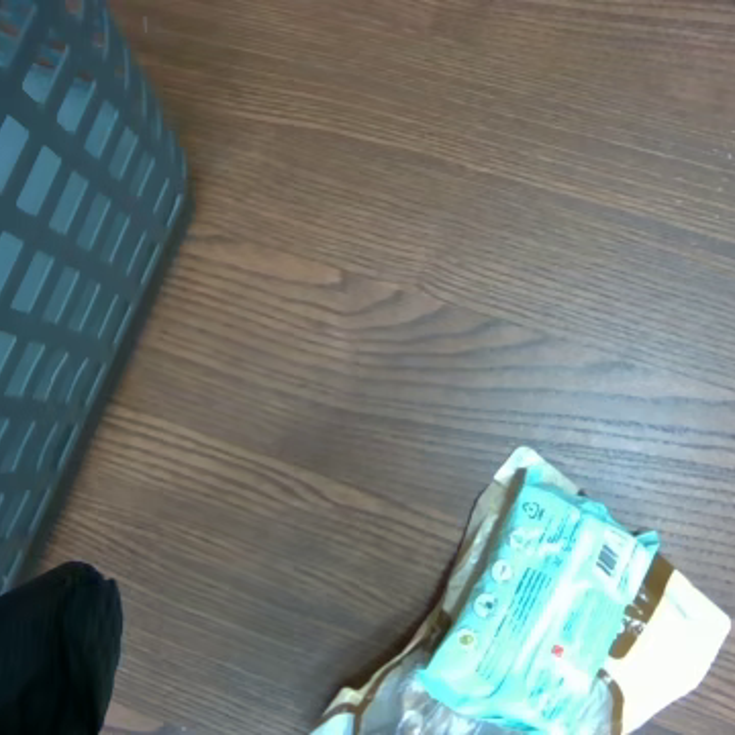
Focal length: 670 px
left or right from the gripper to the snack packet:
Right
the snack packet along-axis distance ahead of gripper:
7 inches
